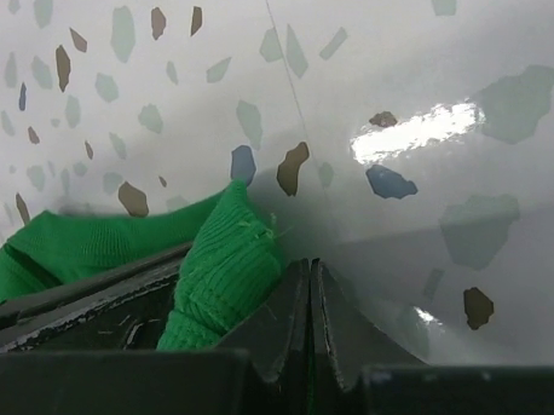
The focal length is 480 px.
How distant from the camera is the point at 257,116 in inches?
6.34

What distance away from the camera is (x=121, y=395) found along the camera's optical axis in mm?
33

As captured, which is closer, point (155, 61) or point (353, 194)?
point (353, 194)

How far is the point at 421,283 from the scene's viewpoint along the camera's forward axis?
137 mm

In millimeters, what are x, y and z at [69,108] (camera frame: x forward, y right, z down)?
(231, -97, -47)

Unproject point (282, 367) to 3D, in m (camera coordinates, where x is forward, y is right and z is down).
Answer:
(0.071, 0.001, 0.024)

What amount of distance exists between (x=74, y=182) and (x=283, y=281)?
0.162 m

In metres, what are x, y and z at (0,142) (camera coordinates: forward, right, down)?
(0.286, -0.159, -0.038)

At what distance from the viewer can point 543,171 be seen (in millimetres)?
109

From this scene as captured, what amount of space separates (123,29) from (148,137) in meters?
0.042

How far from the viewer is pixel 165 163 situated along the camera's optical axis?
7.77 inches

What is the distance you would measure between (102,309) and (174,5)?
0.107 metres

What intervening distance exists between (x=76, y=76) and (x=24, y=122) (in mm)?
62

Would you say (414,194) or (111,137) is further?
(111,137)

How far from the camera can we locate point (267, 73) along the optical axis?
0.154 metres

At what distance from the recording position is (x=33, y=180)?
272 millimetres

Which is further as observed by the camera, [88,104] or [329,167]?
[88,104]

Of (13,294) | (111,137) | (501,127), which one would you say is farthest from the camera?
(13,294)

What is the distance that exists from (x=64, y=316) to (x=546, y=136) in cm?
13.3

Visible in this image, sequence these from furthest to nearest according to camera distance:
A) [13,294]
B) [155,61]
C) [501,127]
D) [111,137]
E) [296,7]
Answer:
[13,294] → [111,137] → [155,61] → [296,7] → [501,127]

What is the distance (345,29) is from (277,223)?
6.7cm

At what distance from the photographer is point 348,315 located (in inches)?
3.83

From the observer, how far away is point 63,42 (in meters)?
0.221
